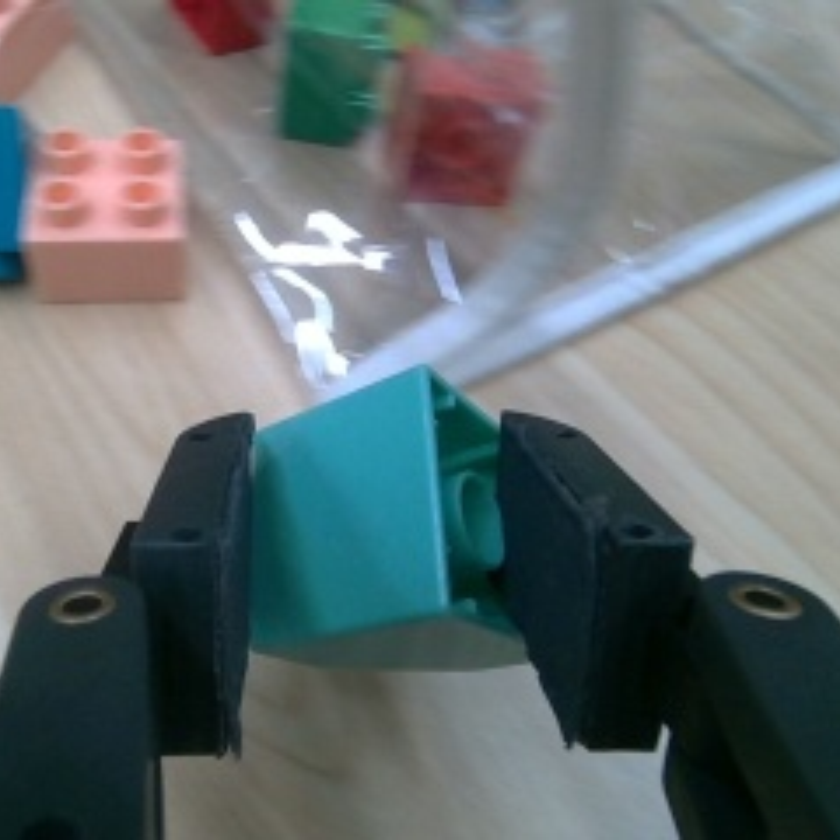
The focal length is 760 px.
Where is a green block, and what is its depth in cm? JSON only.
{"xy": [355, 50], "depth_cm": 18.3}
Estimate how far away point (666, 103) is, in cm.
23.1
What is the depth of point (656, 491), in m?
0.16
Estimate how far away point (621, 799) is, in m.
0.12
